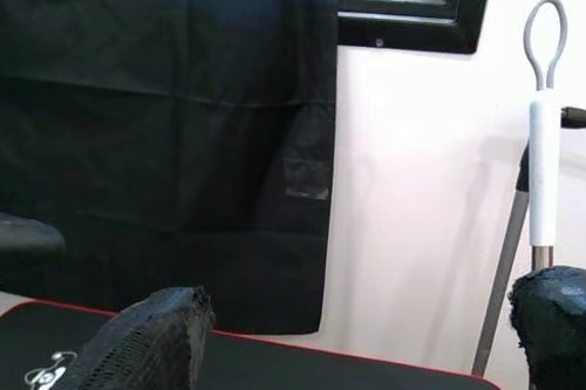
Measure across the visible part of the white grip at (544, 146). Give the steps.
Physical span ≈ 14.5 cm
Endpoints: (544, 90), (544, 245)
Span in the image = 245 − 90 = 155 px
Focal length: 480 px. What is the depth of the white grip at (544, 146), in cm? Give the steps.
Depth = focal length × physical span / span in the image = 480 × 14.5 / 155 = 44.9 cm
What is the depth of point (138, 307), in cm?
8.6
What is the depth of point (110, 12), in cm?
59.4
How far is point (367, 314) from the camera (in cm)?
90.8
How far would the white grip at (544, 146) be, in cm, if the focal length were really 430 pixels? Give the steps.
Depth = focal length × physical span / span in the image = 430 × 14.5 / 155 = 40.2 cm
